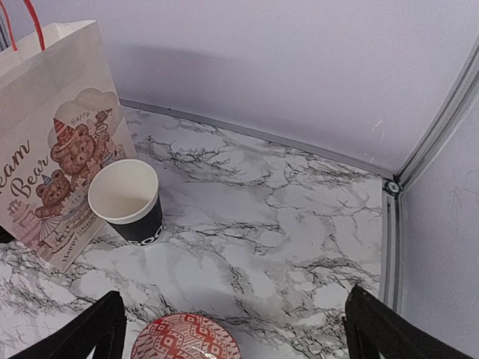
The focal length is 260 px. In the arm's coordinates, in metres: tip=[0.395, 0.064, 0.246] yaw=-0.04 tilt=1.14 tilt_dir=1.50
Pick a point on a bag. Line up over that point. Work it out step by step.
Bag: at (63, 130)
Where the gripper would land: (226, 338)
Gap right in the picture ≈ -0.186 m
Gap up in the picture ≈ 0.177 m
Picture right, in the arm's axes = (cos(yaw), sin(yaw)) = (cos(-0.04), sin(-0.04)) = (0.999, -0.040)
Picture up, in the arm's axes = (-sin(yaw), cos(yaw)) = (0.040, 0.999)
Move = gap right · picture right + gap up · picture up = -0.186 · (0.999, -0.040) + 0.177 · (0.040, 0.999) = (-0.179, 0.184) m
Goal = tip + move = (0.395, 0.064) + (-0.179, 0.184) = (0.216, 0.248) m
Length of the move = √((-0.179)² + 0.184²) = 0.257 m
Lined up before the move (within 0.02 m)? 0.257 ≥ 0.02, so no
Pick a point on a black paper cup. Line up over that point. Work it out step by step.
Black paper cup: at (123, 197)
Where the gripper would land: (226, 338)
Gap right in the picture ≈ -0.140 m
Gap up in the picture ≈ 0.169 m
Picture right, in the arm's axes = (cos(yaw), sin(yaw)) = (cos(-0.04), sin(-0.04)) = (0.999, -0.040)
Picture up, in the arm's axes = (-sin(yaw), cos(yaw)) = (0.040, 0.999)
Move = gap right · picture right + gap up · picture up = -0.140 · (0.999, -0.040) + 0.169 · (0.040, 0.999) = (-0.133, 0.174) m
Goal = tip + move = (0.395, 0.064) + (-0.133, 0.174) = (0.262, 0.238) m
Length of the move = √((-0.133)² + 0.174²) = 0.219 m
Lined up before the move (within 0.02 m)? 0.219 ≥ 0.02, so no
